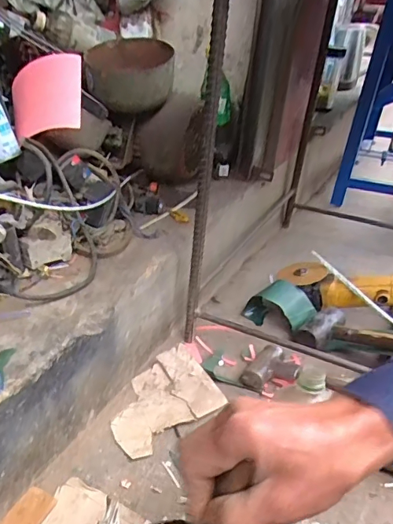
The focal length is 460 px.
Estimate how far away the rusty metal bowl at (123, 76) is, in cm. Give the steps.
Endpoints: (84, 75), (174, 75)
Actual size ~ 18.1 cm
Size in pixels = 174 - 84 = 90 px
Depth = focal length * actual size / size in pixels = 460 * 18.1 / 90 = 92.5 cm
